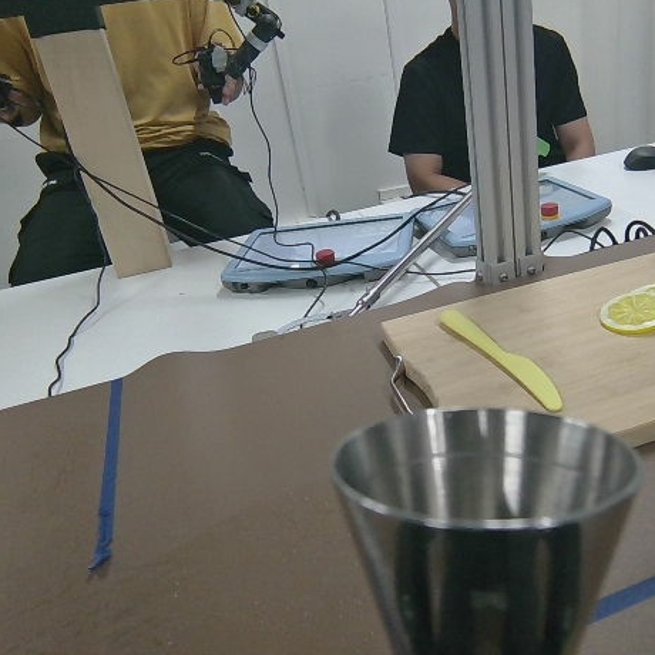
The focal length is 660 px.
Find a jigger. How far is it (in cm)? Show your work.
Pixel: (506, 554)
Edges: (352, 531), (620, 531)
Size in pixels = 620 − 352 = 268 px
Real size ≈ 7.0 cm
Distance from the camera = focal length × real size / size in pixels = 660 × 7.0 / 268 = 17.2 cm
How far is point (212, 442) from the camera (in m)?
0.50
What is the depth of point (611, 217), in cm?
113.4
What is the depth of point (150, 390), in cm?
58.0
